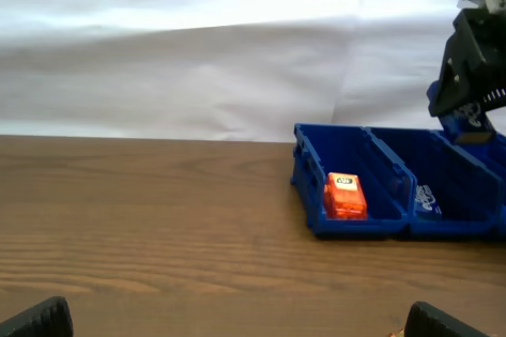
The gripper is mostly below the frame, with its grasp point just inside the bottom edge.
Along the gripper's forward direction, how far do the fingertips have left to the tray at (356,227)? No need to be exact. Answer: Looks like 0.26 meters.
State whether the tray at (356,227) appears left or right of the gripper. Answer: Right, that's it.
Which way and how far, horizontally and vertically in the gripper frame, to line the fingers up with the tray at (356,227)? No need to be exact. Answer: Go 0.12 meters right and 0.13 meters down.
